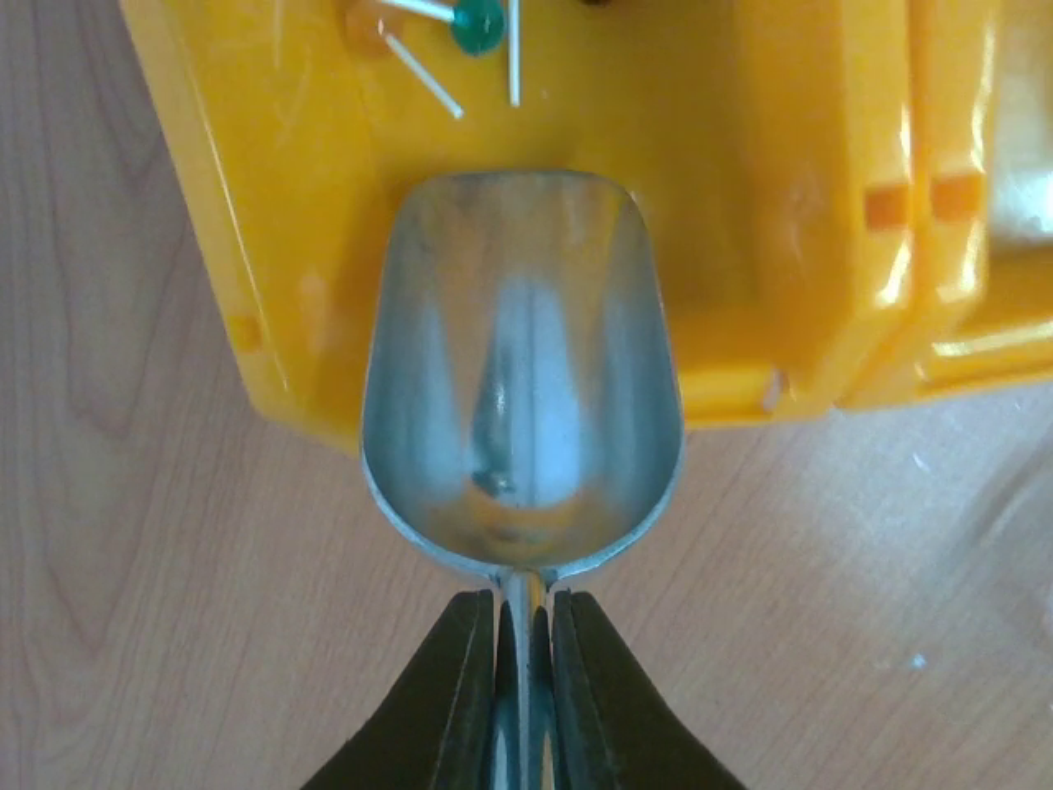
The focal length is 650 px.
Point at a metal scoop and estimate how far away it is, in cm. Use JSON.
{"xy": [524, 420], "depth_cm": 11.9}
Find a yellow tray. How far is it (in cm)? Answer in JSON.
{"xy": [798, 147], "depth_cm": 11.8}
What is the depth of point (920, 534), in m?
0.204
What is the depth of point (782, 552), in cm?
21.3
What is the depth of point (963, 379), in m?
0.142
